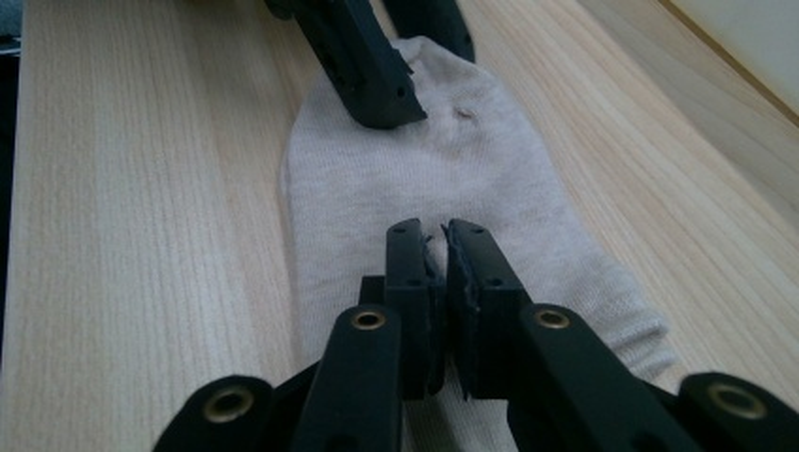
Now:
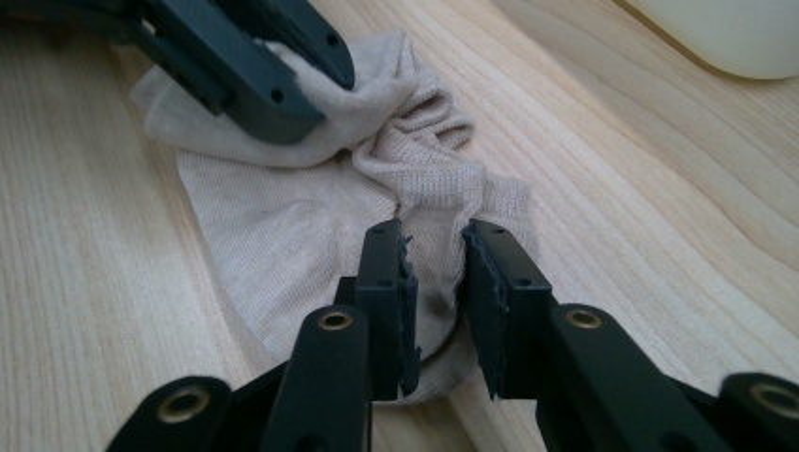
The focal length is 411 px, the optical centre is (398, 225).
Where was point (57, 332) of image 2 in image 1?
hidden
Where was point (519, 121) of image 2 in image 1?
[713, 237]
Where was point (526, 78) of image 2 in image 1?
[715, 190]
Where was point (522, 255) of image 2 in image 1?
on the gripper
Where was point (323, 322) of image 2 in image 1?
on the gripper
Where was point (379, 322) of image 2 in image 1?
on the gripper
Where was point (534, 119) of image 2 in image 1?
[728, 238]
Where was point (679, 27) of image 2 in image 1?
out of view
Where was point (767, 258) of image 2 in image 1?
out of view
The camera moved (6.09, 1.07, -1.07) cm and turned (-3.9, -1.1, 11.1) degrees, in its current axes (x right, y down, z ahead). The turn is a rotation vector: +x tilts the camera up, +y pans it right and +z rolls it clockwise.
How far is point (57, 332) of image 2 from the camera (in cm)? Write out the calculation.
In image 1: hidden, so can't triangulate
Estimated depth ≈ 11.2 cm
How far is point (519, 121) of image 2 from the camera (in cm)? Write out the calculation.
In image 1: (713, 237)
Lens distortion: small
Without the rotation = (713, 237) rotated by (3.9, 1.1, -11.1) degrees = (721, 146)
Disparity in x = 721 - 519 = 202 px
Pixels from centre = 721 - 398 = 323 px
Depth = (focal length * move right - pixels from centre * move ahead) / disparity = (411 * 6.09 - 323 * (-1.07)) / 202 = (2502.99 - (-345.61)) / 202 = 2848.6 / 202 = 14.1 cm
